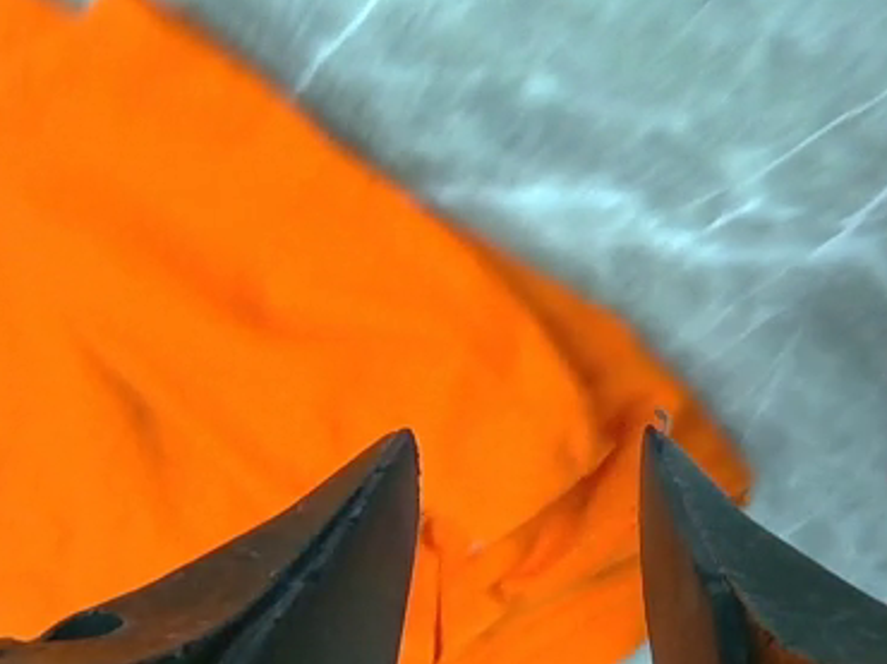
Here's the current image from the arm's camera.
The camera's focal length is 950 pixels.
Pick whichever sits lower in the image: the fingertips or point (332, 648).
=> Point (332, 648)
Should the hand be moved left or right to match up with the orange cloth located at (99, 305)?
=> Left
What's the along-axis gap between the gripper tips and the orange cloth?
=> Around 76 millimeters
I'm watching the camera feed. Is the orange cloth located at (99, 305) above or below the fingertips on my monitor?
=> Above
